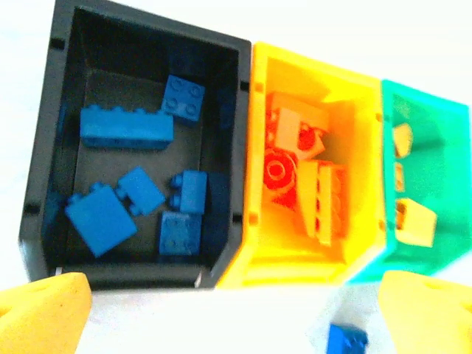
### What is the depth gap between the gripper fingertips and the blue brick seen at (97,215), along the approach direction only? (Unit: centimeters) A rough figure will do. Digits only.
10

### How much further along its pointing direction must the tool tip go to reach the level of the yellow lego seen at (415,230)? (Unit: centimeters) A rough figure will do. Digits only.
14

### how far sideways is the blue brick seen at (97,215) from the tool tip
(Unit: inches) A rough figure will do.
left by 4

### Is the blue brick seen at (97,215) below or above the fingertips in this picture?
Above

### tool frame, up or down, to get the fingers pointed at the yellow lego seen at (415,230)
down

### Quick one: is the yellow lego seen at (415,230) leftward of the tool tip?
No

